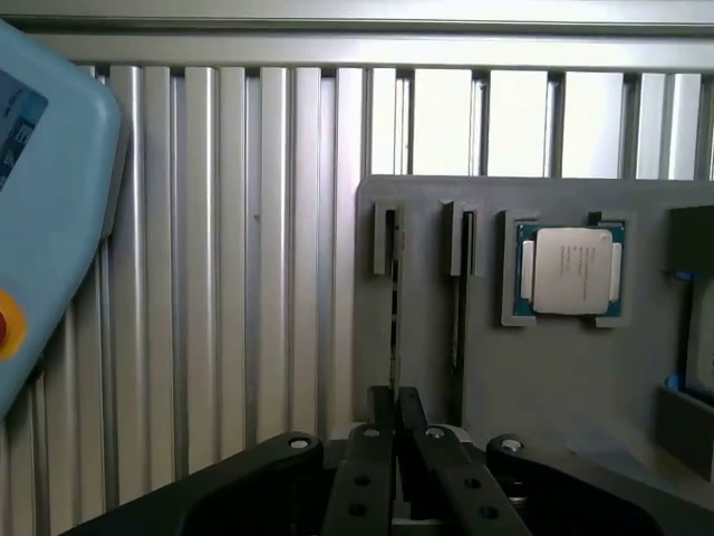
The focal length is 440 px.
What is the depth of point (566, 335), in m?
0.228
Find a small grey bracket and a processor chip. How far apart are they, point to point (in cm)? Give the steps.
Small grey bracket: at (511, 217), depth ≈ 21.5 cm
Processor chip: at (573, 256), depth ≈ 21.2 cm
Difference in the image plane ≈ 3.5 cm
Depth difference = 21.5 - 21.2 = 0.3 cm
Distance = √(difference in the image plane² + depth difference²) = √(3.5² + 0.3²) = 3.5 cm
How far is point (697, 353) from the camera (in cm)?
21.5
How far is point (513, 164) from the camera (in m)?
0.230
